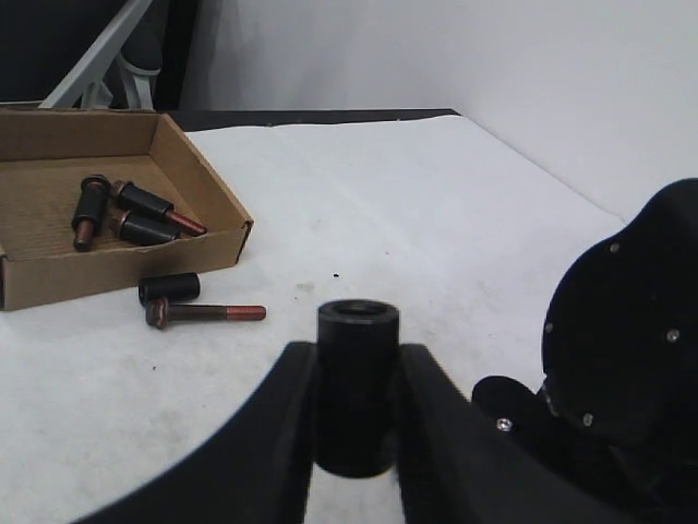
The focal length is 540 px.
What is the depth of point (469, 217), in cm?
58.1
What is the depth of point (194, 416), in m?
0.290
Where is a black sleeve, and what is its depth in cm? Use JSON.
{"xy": [358, 329], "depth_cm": 10.6}
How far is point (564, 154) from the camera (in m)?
0.755
